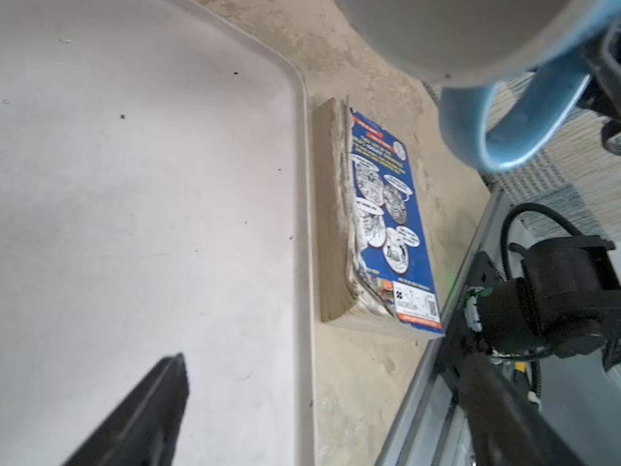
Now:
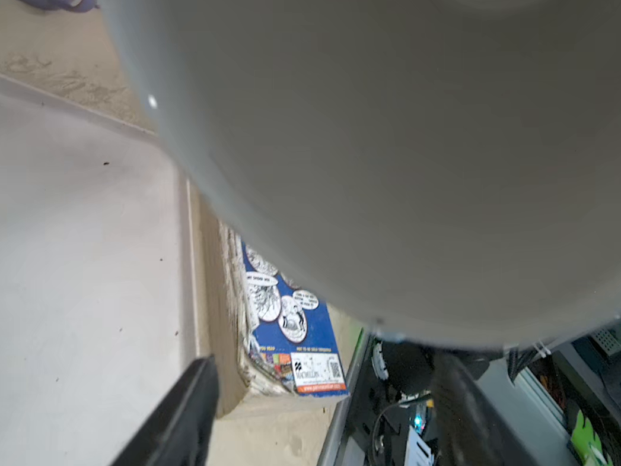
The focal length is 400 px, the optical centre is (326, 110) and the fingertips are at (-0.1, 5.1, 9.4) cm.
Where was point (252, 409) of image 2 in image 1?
[355, 322]
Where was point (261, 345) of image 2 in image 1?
[367, 266]
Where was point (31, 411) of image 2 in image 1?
[176, 270]
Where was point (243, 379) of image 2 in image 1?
[351, 292]
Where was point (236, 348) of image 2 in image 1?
[345, 263]
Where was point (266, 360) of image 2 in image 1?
[371, 280]
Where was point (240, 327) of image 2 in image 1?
[349, 245]
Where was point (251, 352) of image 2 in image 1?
[359, 269]
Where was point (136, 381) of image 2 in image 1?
[257, 270]
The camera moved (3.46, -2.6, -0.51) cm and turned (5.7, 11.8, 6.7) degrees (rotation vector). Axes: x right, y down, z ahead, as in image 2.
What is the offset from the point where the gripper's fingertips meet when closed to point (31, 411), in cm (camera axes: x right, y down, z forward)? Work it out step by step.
In image 1: (176, 270)
Lens distortion: small
Corrected for the turn = (176, 270) rotated by (-5.7, -11.8, -6.7) degrees = (88, 363)
Shift in x = 88 - 31 = 57 px
Pixels from centre = 88 - 326 = -238 px
Depth = (focal length · move right - pixels from centre · move ahead) / shift = (400 · 3.46 - (-238) · (-0.51)) / 57 = (1384 - 121.38) / 57 = 1262.62 / 57 = 22.2 cm
Right of the camera ≈ -16.4 cm
Down from the camera ≈ 15.7 cm
From the fingertips = (right, down, depth) - fingertips = (-16.4, 15.7, 22.2) - (-0.1, 5.1, 9.4) = (-16.3, 10.6, 12.8) cm
Is that point where the fingertips would close? no
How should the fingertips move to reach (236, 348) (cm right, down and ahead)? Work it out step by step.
In image 1: (345, 263)
Lens distortion: small
Corrected for the turn = (345, 263) rotated by (-5.7, -11.8, -6.7) degrees = (282, 313)
Shift in x = 282 - 236 = 46 px
Pixels from centre = 282 - 326 = -44 px
Depth = (focal length · move right - pixels from centre · move ahead) / shift = (400 · 3.46 - (-44) · (-0.51)) / 46 = (1384 - 22.44) / 46 = 1361.56 / 46 = 29.6 cm
Right of the camera ≈ -6.6 cm
Down from the camera ≈ 16.5 cm
From the fingertips = (right, down, depth) - fingertips = (-6.6, 16.5, 29.6) - (-0.1, 5.1, 9.4) = (-6.5, 11.4, 20.2) cm
Is that point where the fingertips would close? no
